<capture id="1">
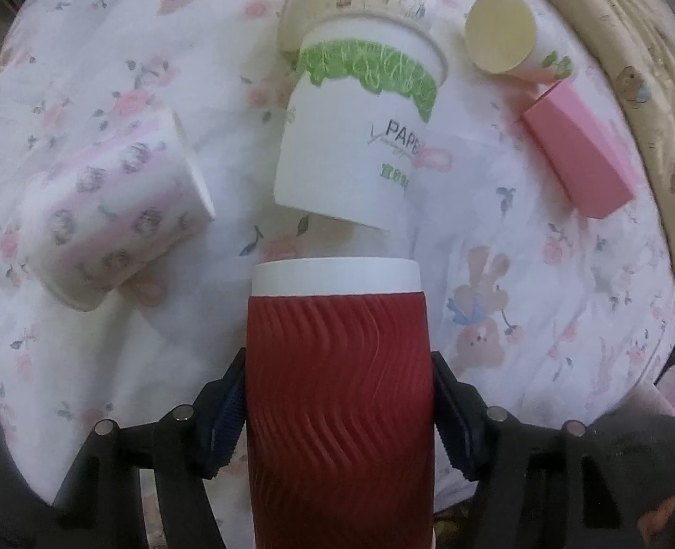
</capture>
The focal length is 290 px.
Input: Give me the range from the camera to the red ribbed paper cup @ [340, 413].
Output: 7.3 centimeters
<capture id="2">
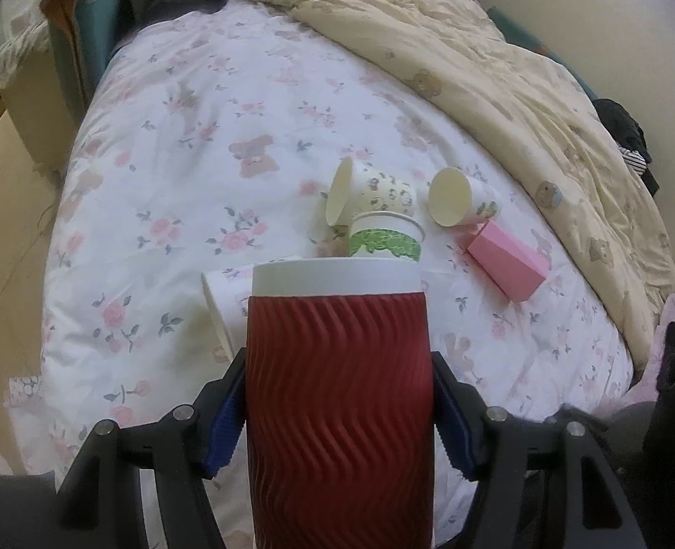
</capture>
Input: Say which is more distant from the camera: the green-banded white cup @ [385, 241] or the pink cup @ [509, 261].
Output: the pink cup
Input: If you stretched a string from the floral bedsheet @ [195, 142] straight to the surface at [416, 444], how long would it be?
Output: 33.5 centimeters
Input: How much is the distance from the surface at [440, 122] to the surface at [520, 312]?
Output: 32.4 centimeters
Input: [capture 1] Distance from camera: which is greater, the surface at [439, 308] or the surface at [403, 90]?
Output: the surface at [439, 308]
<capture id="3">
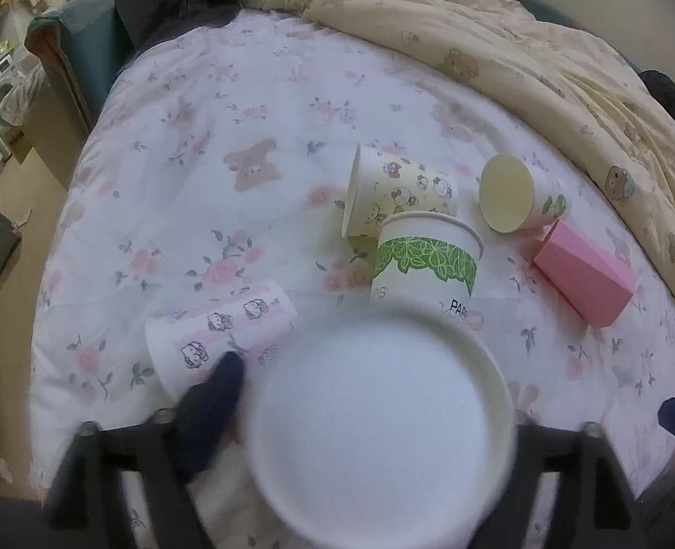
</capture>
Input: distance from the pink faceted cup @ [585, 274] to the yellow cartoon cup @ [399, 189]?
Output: 17.6 centimeters
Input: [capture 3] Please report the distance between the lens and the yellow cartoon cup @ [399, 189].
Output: 17.2 centimeters
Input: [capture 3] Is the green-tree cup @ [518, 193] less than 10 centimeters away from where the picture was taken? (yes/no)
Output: no
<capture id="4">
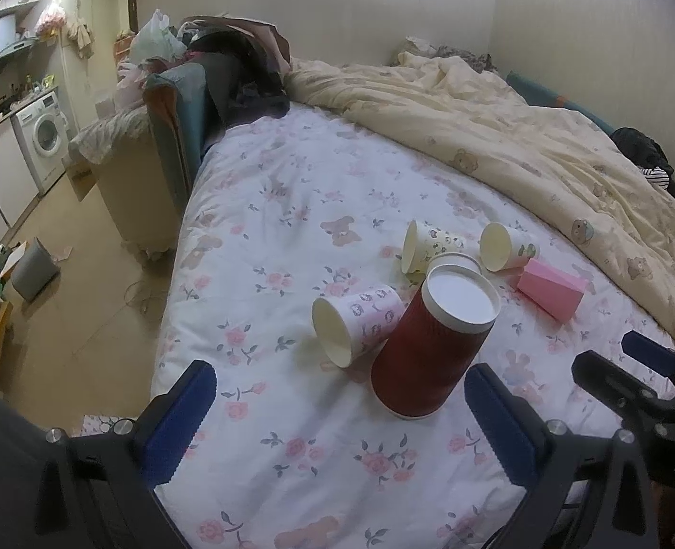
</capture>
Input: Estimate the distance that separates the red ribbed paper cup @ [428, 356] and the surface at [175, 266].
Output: 33.2 centimeters
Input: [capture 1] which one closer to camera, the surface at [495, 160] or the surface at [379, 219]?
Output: the surface at [379, 219]
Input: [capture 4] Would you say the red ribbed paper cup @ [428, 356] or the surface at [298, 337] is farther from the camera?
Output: the surface at [298, 337]
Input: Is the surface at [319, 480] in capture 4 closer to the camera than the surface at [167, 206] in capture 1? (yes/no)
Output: no
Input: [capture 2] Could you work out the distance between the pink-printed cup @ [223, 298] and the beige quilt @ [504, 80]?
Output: 81.6 centimeters
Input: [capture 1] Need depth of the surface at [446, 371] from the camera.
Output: 9.7 centimeters
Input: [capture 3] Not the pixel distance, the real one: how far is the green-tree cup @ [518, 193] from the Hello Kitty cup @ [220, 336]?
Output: 23.6 centimeters
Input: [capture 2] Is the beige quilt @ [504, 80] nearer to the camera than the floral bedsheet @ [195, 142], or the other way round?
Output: the floral bedsheet
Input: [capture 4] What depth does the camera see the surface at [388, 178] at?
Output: 53.7 centimeters
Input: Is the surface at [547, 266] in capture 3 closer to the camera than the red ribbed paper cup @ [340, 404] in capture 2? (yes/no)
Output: no
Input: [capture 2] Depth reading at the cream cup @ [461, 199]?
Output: 30.0 centimeters
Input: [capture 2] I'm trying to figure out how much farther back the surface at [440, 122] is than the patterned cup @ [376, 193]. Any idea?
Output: 17.0 centimeters
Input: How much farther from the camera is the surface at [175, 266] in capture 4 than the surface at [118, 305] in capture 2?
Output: 16.5 centimeters
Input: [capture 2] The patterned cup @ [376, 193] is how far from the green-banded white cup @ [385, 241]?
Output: 5.0 centimeters
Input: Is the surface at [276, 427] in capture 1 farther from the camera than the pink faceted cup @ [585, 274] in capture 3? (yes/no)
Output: no
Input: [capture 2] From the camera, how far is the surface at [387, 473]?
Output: 7.0 centimeters
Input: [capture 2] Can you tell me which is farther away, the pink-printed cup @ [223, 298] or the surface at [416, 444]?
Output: the pink-printed cup @ [223, 298]
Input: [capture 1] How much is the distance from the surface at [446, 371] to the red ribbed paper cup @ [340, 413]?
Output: 4.5 centimeters
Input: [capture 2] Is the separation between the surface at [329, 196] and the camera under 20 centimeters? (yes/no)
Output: no
